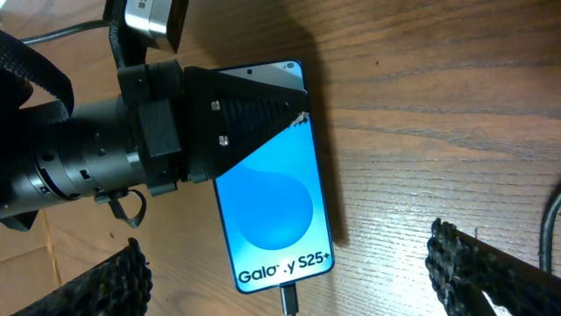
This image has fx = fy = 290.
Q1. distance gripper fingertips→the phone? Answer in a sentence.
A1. The phone is 4.0 in away.

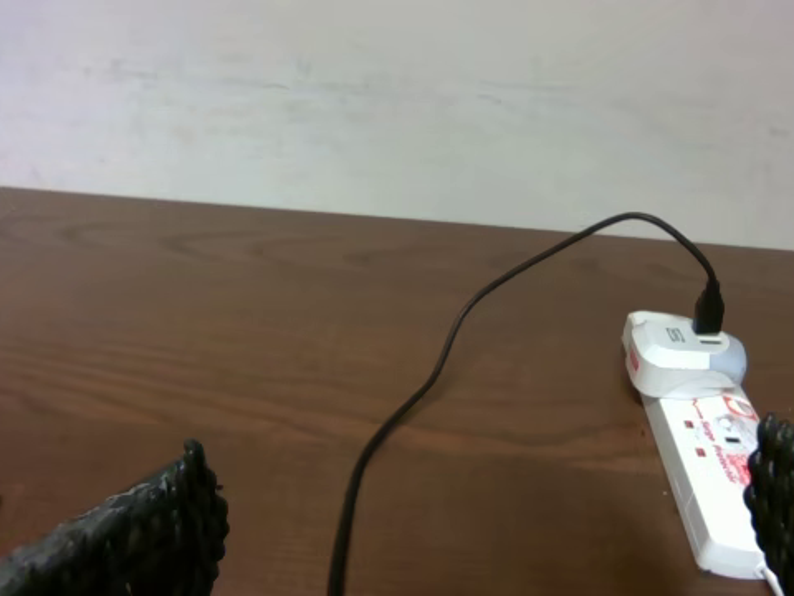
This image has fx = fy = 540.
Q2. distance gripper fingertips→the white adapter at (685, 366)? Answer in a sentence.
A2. The white adapter at (685, 366) is 10.4 in away.

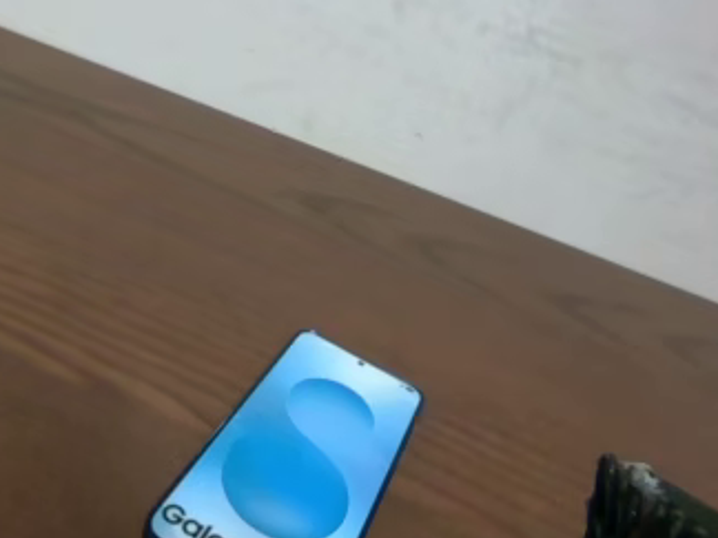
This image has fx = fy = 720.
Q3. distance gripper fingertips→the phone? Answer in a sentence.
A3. The phone is 7.9 in away.

